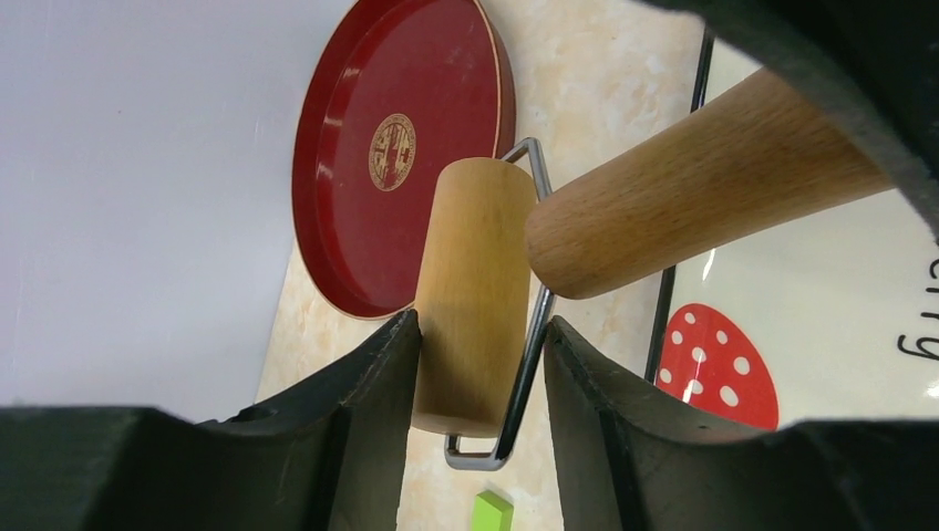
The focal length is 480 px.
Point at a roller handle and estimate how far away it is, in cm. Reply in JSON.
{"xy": [751, 165], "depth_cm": 7.7}
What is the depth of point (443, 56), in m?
0.393
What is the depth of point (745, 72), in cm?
23.4
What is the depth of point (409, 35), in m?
0.427
